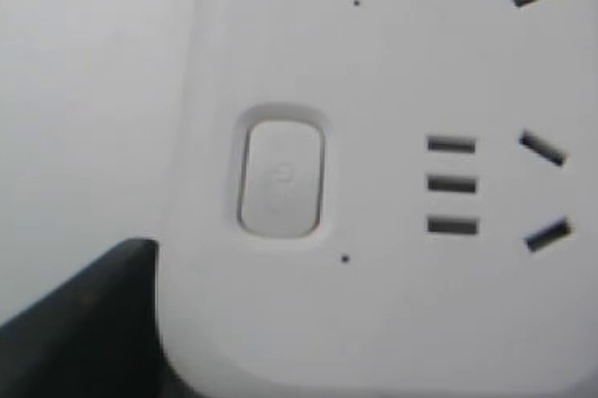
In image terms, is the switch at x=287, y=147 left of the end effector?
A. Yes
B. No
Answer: A. Yes
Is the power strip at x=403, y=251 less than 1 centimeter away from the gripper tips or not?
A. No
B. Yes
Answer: A. No
